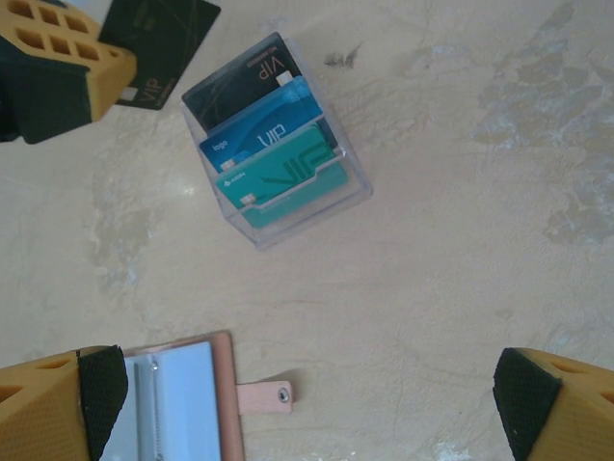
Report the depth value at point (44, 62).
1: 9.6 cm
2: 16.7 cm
2
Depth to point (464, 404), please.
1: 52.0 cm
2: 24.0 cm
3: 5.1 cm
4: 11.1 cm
2
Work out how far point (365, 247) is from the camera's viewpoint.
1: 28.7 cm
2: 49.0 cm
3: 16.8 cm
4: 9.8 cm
1
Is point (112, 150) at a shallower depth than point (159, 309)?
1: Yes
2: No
2
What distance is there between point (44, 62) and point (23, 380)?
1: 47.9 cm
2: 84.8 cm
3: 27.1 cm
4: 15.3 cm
4
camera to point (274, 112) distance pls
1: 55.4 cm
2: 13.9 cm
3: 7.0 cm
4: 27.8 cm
4
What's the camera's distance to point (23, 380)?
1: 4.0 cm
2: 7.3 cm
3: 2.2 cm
2
